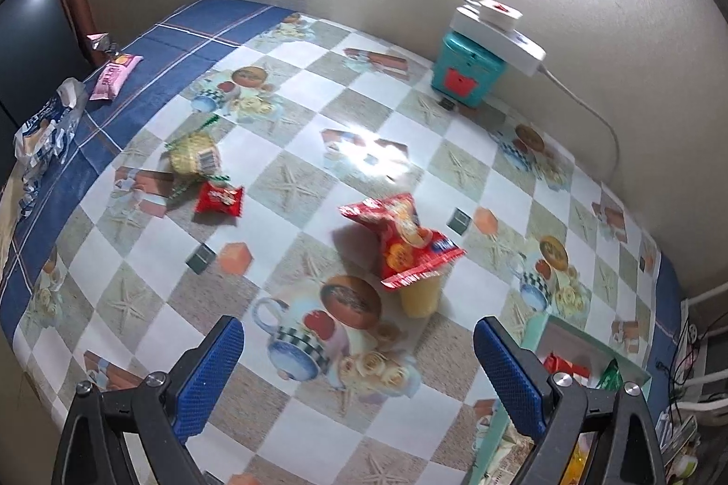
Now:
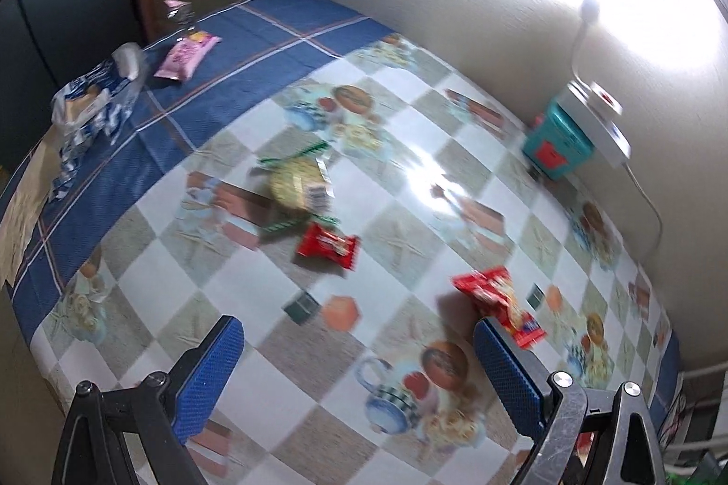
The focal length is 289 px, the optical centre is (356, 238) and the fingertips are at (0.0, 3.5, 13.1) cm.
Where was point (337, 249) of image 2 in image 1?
[224, 200]
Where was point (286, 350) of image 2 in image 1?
[190, 300]
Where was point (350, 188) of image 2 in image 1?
[242, 149]
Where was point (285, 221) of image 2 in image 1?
[183, 187]
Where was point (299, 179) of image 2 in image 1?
[192, 149]
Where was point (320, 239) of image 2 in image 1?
[210, 194]
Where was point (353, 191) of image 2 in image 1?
[245, 151]
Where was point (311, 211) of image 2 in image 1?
[201, 173]
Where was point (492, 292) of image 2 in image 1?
[382, 213]
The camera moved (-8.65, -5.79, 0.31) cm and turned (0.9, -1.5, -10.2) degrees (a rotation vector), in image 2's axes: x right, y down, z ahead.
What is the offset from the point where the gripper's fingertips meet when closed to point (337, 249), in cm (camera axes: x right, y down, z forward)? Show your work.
Match in image 1: (224, 200)
Lens distortion: too large to triangulate
Estimated depth ≈ 23.2 cm
Right of the camera = (x − centre x) × depth ÷ focal length = (337 − 356) × 23.2 ÷ 289 = -1.5 cm
Down from the camera = (y − centre y) × depth ÷ focal length = (249 − 238) × 23.2 ÷ 289 = 0.9 cm
Offset = (right, down, depth) − fingertips = (-1.5, 0.9, 23.2) − (0.0, 3.5, 13.1) = (-1.5, -2.6, 10.1) cm
Would the fingertips close on that exact spot? no
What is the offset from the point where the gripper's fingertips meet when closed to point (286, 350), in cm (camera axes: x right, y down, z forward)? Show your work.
Match in image 1: (190, 300)
Lens distortion: too large to triangulate
Estimated depth ≈ 21.0 cm
Right of the camera ≈ -5.6 cm
Down from the camera ≈ 8.9 cm
Offset = (right, down, depth) − fingertips = (-5.6, 8.9, 21.0) − (0.0, 3.5, 13.1) = (-5.6, 5.4, 7.9) cm
Would the fingertips close on that exact spot? no
